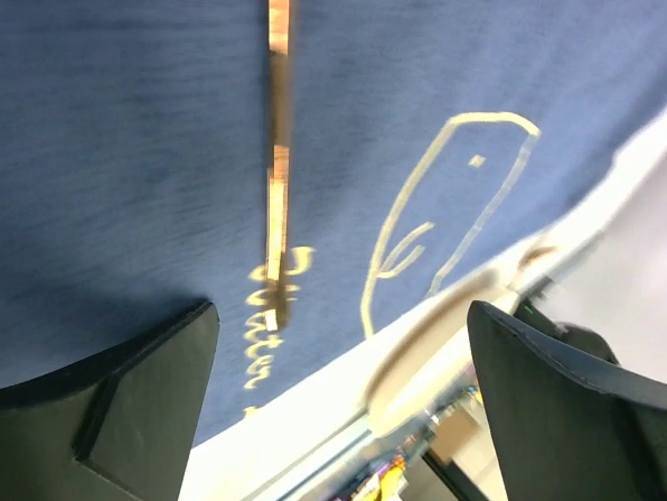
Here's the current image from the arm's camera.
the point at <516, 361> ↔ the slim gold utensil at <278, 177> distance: 8.0 centimetres
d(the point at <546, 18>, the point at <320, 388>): 24.1 centimetres
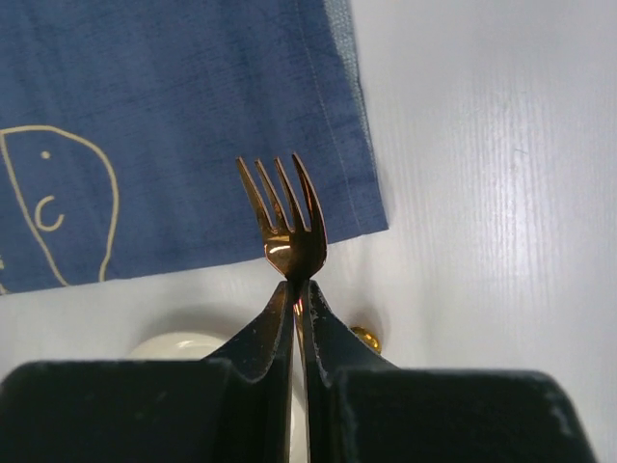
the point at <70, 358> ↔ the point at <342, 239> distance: 33.6 centimetres
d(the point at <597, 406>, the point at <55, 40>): 50.8 centimetres
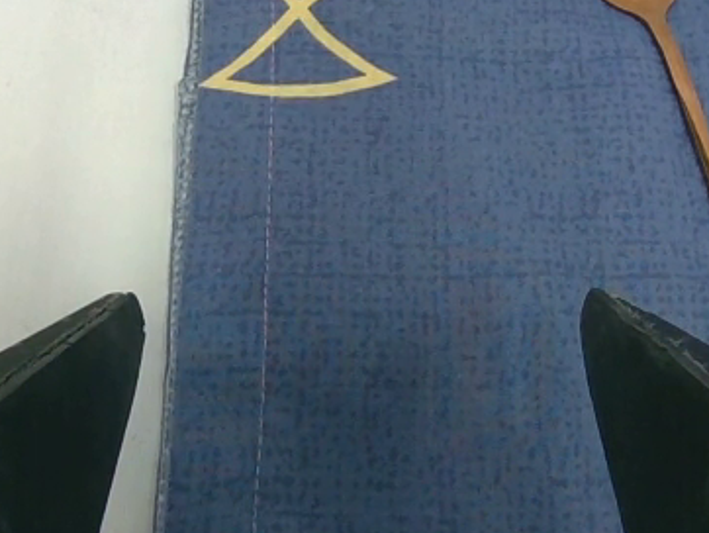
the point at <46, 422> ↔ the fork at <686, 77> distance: 18.1 centimetres
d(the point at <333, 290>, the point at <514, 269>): 4.4 centimetres
